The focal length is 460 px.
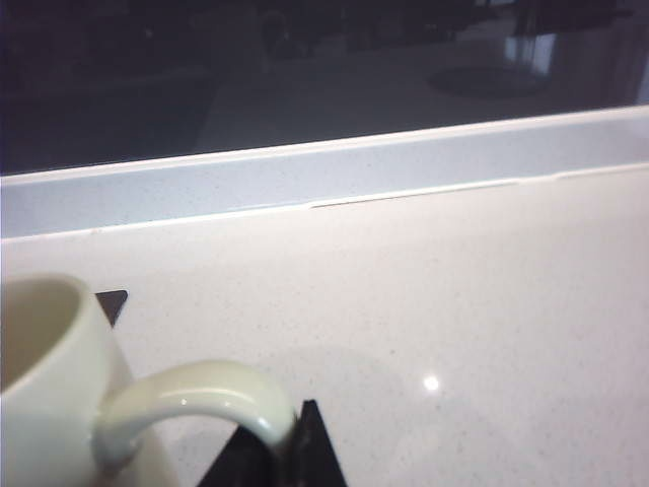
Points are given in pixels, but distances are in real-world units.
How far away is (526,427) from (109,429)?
0.620 feet

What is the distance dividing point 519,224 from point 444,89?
0.440 feet

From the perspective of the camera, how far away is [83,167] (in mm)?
400

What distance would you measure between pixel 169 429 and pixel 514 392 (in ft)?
0.553

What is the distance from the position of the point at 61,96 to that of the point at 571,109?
441 mm

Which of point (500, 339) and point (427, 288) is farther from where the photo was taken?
point (427, 288)

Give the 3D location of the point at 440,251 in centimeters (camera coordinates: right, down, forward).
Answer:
(8.2, 0.7, 34.3)

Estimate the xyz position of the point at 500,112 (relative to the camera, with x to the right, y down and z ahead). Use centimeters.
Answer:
(15.3, -11.7, 41.7)

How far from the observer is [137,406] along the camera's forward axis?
78 mm

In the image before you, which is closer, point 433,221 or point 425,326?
point 425,326

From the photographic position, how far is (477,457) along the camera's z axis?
198 mm

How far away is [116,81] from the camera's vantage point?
376 mm

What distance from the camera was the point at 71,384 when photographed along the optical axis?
8.0cm

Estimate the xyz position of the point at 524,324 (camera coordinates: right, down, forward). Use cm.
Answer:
(11.3, 4.8, 26.8)

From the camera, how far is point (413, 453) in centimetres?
20.3

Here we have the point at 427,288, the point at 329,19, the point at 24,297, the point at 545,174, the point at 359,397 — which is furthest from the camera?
the point at 545,174

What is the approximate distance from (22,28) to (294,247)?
266 millimetres

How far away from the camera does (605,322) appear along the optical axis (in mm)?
265

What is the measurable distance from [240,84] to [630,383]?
33.9 cm

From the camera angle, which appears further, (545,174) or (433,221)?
(545,174)

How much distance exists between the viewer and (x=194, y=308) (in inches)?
12.04

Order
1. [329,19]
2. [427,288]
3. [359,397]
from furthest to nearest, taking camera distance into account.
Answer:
1. [329,19]
2. [427,288]
3. [359,397]

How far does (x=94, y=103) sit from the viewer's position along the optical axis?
383mm
